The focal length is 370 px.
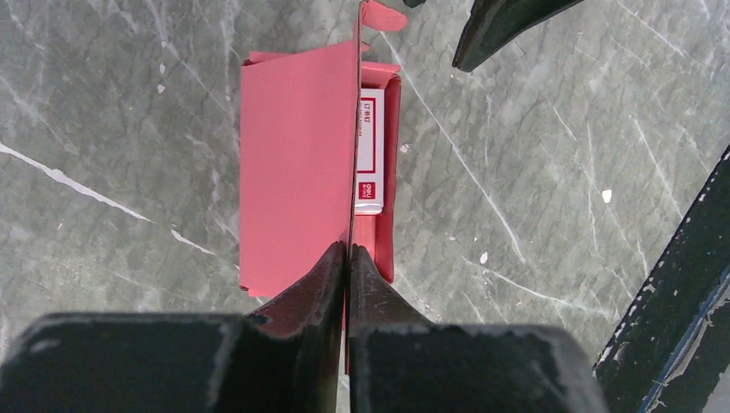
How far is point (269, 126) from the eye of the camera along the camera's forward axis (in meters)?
0.166

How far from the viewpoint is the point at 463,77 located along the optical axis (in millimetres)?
240

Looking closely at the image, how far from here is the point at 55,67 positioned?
194 millimetres

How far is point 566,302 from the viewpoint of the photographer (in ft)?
0.912

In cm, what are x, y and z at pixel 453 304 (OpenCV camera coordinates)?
(6.2, 6.6, 25.9)

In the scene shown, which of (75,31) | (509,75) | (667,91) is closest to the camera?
(75,31)

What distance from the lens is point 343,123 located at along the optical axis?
0.142 m

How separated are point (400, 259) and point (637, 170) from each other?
19.4 centimetres

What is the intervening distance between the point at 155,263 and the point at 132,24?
13.3 centimetres

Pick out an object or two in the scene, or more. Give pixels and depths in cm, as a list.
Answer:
- small white carton [370, 146]: 20.3 cm

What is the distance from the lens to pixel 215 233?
8.70 inches

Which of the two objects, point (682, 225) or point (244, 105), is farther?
point (682, 225)

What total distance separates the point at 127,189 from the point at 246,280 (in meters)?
0.092

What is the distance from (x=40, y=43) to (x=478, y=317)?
308 mm

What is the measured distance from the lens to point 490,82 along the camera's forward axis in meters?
0.244

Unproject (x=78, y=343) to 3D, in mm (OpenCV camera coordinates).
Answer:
(-25, 12, 33)

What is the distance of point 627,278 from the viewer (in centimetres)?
28.7

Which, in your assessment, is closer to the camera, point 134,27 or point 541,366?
point 541,366
